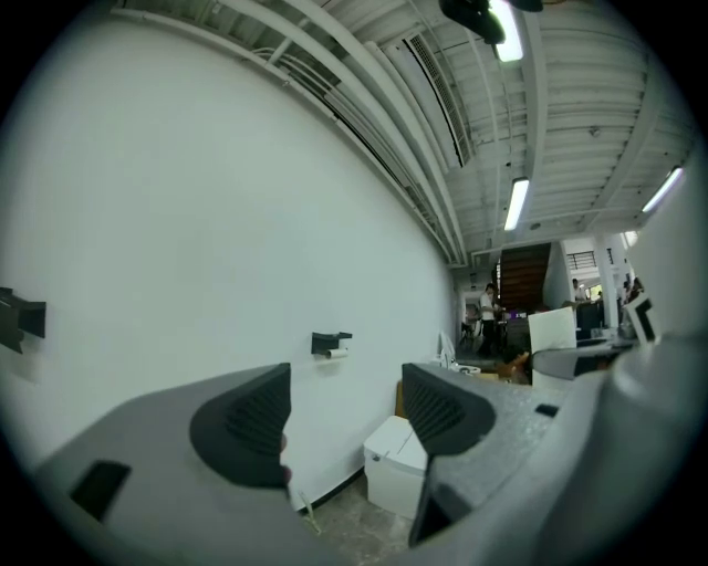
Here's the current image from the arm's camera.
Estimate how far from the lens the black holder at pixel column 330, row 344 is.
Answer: It's roughly 744 millimetres from the lens.
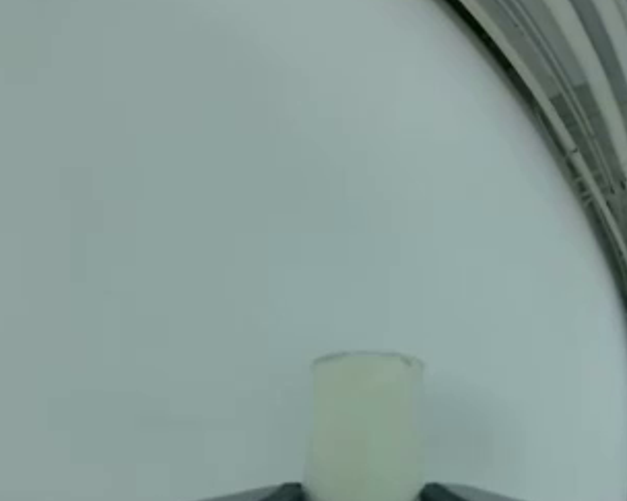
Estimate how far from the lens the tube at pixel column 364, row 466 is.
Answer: It's roughly 83 millimetres from the lens.
